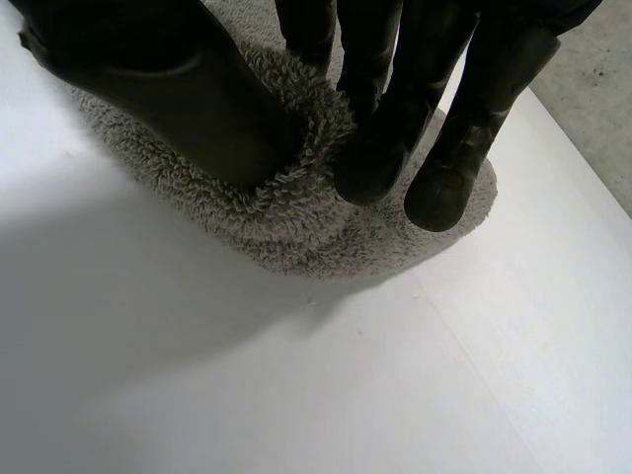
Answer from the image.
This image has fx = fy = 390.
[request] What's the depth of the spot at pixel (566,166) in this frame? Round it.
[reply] Roughly 49 centimetres from the viewpoint.
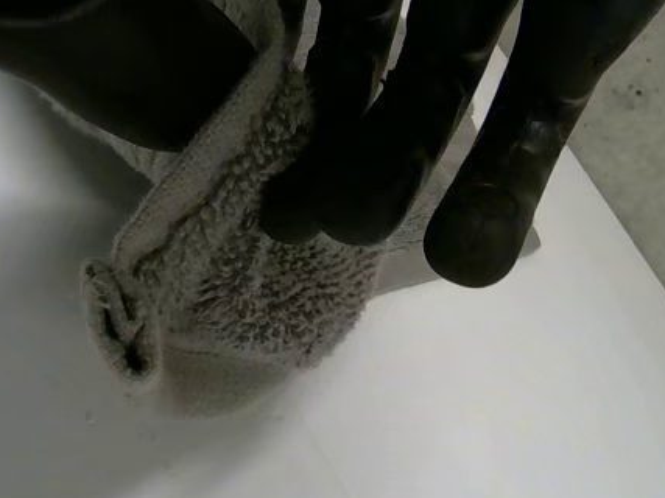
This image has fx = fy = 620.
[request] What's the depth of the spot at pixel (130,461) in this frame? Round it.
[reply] Roughly 15 centimetres from the viewpoint.
